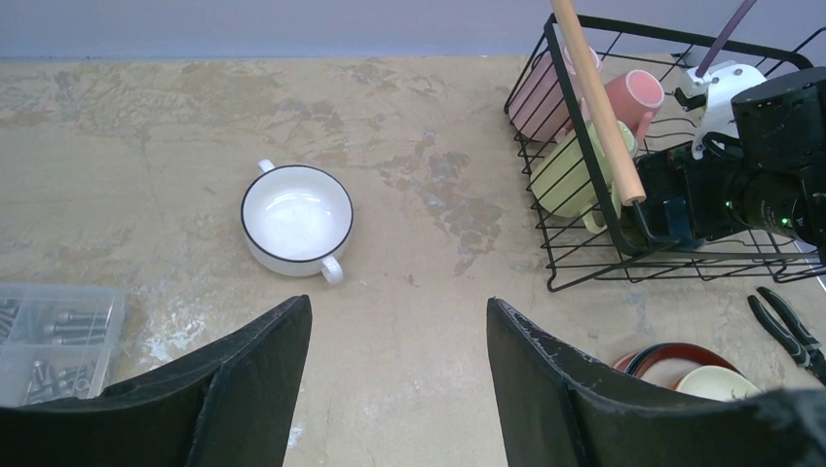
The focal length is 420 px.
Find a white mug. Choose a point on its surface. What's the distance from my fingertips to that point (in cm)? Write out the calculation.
Where the fingertips would meet: pixel (397, 305), depth ≈ 14.8 cm
White mug: pixel (297, 216), depth ≈ 44.7 cm
Ahead = object depth - fingertip depth = 44.7 - 14.8 = 29.9 cm
Right of the fingertips ≈ -12.1 cm
Down from the fingertips ≈ -4.5 cm
Total distance = sqrt(ahead^2 + right^2 + down^2) = sqrt(29.9^2 + (-12.1)^2 + (-4.5)^2) = 32.6 cm
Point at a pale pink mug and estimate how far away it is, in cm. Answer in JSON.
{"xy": [540, 92], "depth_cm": 52.3}
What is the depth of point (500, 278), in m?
0.500
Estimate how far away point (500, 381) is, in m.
0.120
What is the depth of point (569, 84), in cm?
43.8
